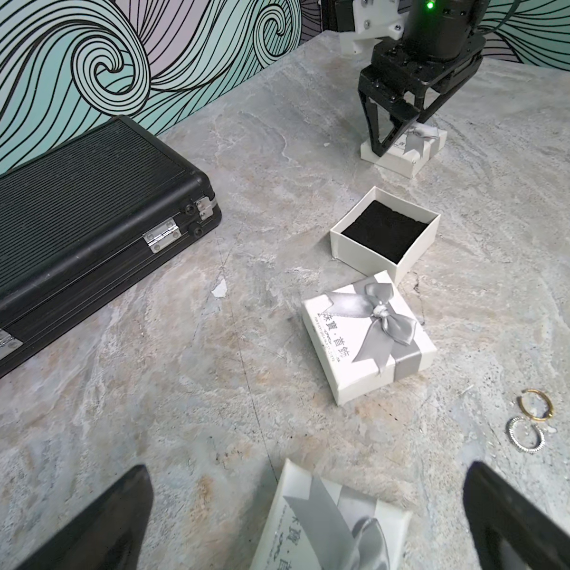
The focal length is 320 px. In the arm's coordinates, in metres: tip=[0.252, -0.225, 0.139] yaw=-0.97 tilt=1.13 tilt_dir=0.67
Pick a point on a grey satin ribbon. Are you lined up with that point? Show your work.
Grey satin ribbon: pixel (343, 531)
Spot straight below the gripper: (332, 507)
Gap right in the picture ~ 0.005 m
Gap up in the picture ~ -0.011 m
Picture right, in the arm's axes = (cos(yaw), sin(yaw)) = (cos(-0.97), sin(-0.97)) = (0.565, -0.825)
Picture up, in the arm's axes = (-sin(yaw), cos(yaw)) = (0.825, 0.565)
Move = gap right * picture right + gap up * picture up = 0.005 * (0.565, -0.825) + (-0.011) * (0.825, 0.565) = (-0.006, -0.010) m
Target = tip + move = (0.252, -0.225) + (-0.006, -0.010) = (0.246, -0.235) m
Length of the move = sqrt((-0.006)**2 + (-0.010)**2) = 0.012 m
Lined up (within 0.02 m)? 0.012 < 0.02, so yes
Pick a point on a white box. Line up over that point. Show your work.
White box: pixel (349, 252)
Spot straight below the gripper: (332, 507)
Gap right in the picture ~ 0.024 m
Gap up in the picture ~ 0.191 m
Picture right, in the arm's axes = (cos(yaw), sin(yaw)) = (cos(-0.97), sin(-0.97)) = (0.565, -0.825)
Picture up, in the arm's axes = (-sin(yaw), cos(yaw)) = (0.825, 0.565)
Move = gap right * picture right + gap up * picture up = 0.024 * (0.565, -0.825) + 0.191 * (0.825, 0.565) = (0.171, 0.088) m
Target = tip + move = (0.252, -0.225) + (0.171, 0.088) = (0.423, -0.137) m
Length of the move = sqrt(0.171**2 + 0.088**2) = 0.192 m
Lined up before moving (within 0.02 m)? 0.192 >= 0.02, so no
